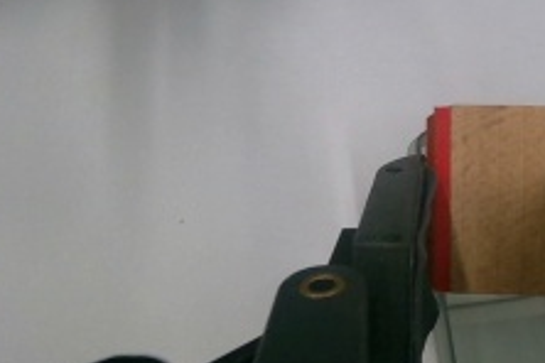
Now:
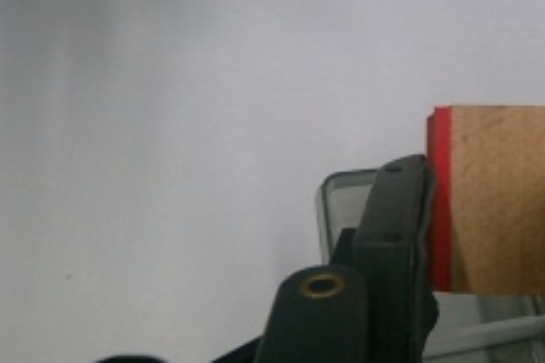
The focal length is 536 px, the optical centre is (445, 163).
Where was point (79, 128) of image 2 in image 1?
[182, 96]
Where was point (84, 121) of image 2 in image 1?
[186, 89]
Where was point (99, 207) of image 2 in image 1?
[203, 164]
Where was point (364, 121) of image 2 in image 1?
[432, 96]
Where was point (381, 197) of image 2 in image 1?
on the gripper
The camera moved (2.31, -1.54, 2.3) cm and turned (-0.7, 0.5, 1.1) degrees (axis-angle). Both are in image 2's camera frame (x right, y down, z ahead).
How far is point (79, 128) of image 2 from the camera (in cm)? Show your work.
Same point in image 1: (182, 96)
Lens distortion: small
Without the rotation = (182, 96) rotated by (0.7, -0.5, -1.1) degrees = (174, 94)
Parallax in x = 174 − 79 = 95 px
Pixels from centre = 174 − 445 = -271 px
Depth = (focal length × move right − pixels from centre × move ahead) ÷ parallax = (536 × 2.31 − (-271) × 2.3) ÷ 95 = (1238.16 − (-623.3)) ÷ 95 = 1861.46 ÷ 95 = 19.6 cm
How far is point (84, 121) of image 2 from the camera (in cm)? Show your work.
Same point in image 1: (186, 89)
Lens distortion: small
Without the rotation = (186, 89) rotated by (0.7, -0.5, -1.1) degrees = (178, 87)
Parallax in x = 178 − 84 = 94 px
Pixels from centre = 178 − 445 = -267 px
Depth = (focal length × move right − pixels from centre × move ahead) ÷ parallax = (536 × 2.31 − (-267) × 2.3) ÷ 94 = (1238.16 − (-614.1)) ÷ 94 = 1852.26 ÷ 94 = 19.7 cm
